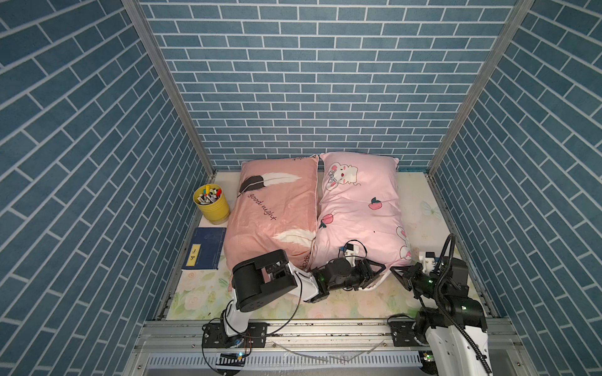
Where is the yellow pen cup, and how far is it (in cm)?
(210, 198), 94.5 cm
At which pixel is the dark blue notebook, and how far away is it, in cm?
(203, 252), 92.9 cm
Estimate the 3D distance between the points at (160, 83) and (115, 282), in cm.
70.1
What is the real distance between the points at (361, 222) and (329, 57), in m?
0.620
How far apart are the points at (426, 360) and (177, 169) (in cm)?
115.9
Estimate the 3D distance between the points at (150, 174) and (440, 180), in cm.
129.3
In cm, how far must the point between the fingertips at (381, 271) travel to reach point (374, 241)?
10.6
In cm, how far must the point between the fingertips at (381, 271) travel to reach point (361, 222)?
18.6
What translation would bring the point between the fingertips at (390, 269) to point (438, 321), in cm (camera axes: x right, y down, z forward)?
9.6, 10.8, -11.8
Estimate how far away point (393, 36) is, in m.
0.787
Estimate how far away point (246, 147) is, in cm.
115.4
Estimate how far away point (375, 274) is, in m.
0.726
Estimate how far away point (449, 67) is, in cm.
86.8
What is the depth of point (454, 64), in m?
0.859
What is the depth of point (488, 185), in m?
0.869
